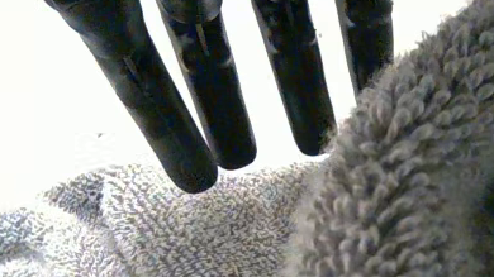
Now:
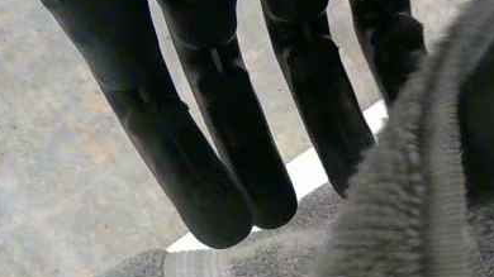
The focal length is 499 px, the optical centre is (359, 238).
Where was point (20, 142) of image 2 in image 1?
out of view
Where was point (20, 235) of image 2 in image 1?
out of view
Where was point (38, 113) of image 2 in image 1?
out of view
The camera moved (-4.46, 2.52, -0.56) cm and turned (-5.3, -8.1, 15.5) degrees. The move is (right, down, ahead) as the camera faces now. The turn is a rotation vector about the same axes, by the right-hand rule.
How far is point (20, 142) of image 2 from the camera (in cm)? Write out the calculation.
Match in image 1: out of view, so can't triangulate
Depth by eye ≈ 58.6 cm
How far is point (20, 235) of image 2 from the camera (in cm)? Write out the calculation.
Match in image 1: out of view, so can't triangulate
Depth by eye ≈ 61.0 cm
